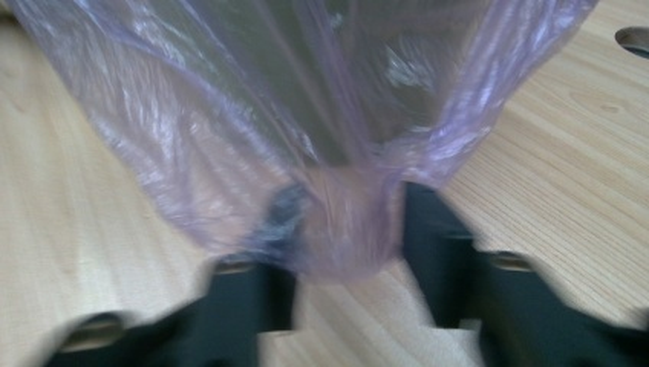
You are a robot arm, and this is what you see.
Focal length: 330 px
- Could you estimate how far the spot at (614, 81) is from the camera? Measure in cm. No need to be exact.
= 22
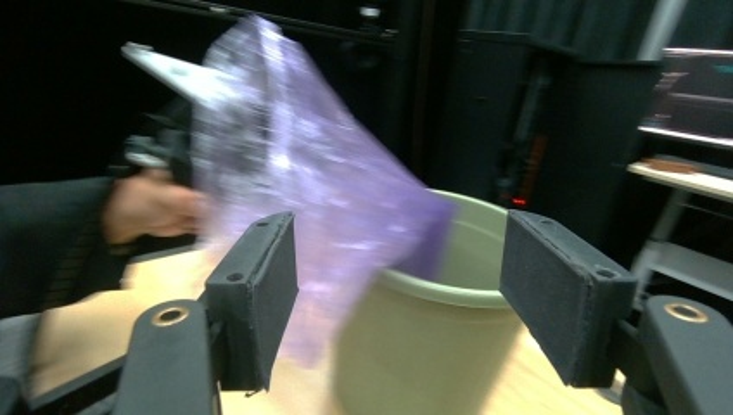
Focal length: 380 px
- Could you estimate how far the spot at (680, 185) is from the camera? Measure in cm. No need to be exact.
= 127
